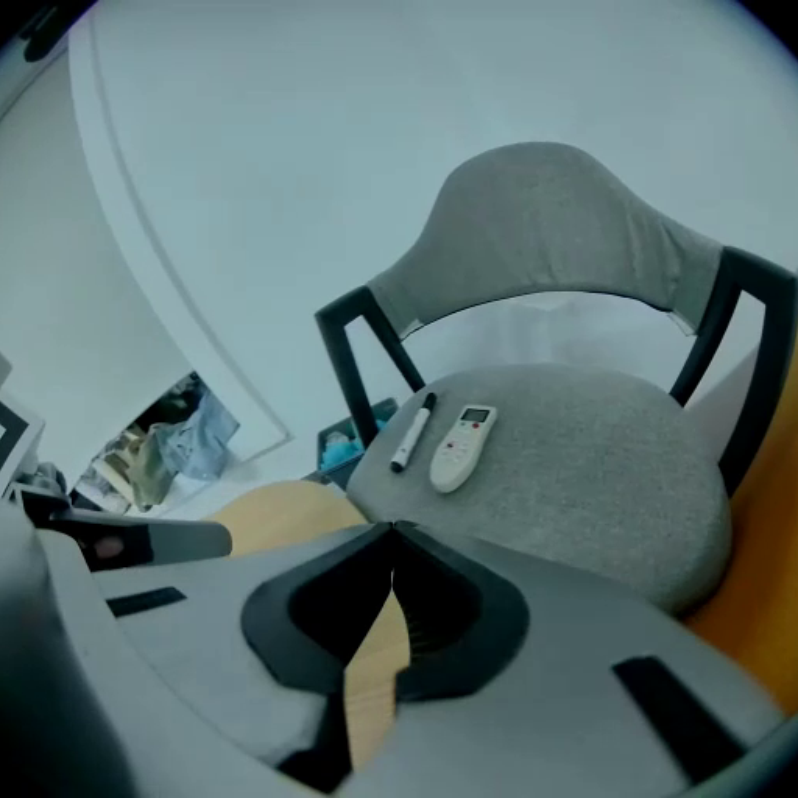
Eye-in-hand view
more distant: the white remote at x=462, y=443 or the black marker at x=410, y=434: The black marker
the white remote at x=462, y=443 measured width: 4 cm
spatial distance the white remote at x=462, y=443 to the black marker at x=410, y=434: 8 cm
